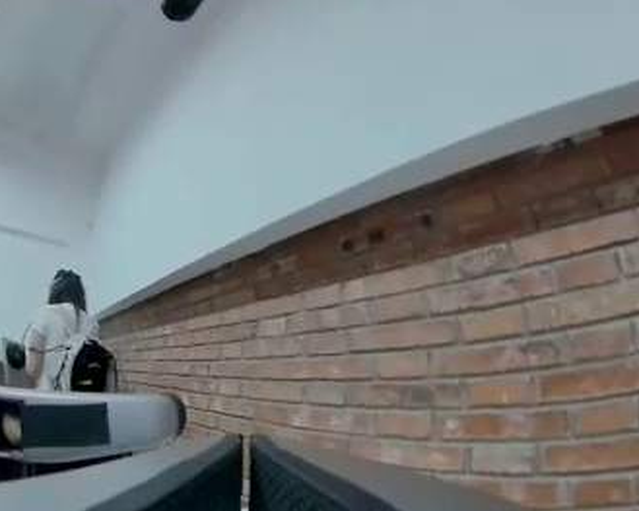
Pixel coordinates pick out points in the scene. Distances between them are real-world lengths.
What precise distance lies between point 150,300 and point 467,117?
60.74 inches

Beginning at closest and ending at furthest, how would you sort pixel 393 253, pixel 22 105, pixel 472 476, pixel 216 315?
pixel 472 476 < pixel 393 253 < pixel 216 315 < pixel 22 105

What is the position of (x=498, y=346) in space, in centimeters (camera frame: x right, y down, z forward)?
(33.6, 15.7, 50.7)

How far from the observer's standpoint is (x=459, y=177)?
2.113 feet

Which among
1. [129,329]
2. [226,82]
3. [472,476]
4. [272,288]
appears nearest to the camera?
[472,476]

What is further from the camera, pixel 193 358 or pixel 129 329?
pixel 129 329

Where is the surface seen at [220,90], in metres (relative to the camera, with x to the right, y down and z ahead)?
(-0.408, -0.756, 1.186)

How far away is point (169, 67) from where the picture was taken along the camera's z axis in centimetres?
186.2

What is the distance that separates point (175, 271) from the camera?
99.6 centimetres

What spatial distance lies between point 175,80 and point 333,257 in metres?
1.79

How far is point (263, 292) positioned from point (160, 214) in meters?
0.72

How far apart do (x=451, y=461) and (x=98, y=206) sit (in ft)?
10.34

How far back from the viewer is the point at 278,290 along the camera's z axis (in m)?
0.86

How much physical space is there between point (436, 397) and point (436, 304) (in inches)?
7.28

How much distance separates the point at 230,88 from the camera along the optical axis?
1129mm

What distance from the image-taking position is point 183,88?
152.5 cm

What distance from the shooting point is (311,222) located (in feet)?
2.48

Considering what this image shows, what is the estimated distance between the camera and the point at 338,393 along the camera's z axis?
64.9 cm

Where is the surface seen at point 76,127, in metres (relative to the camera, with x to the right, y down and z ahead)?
(-2.197, -1.321, 2.068)

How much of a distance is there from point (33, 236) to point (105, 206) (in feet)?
2.41

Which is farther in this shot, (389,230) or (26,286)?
(26,286)

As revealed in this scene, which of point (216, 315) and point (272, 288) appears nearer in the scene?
point (272, 288)

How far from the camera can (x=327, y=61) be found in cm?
80.0
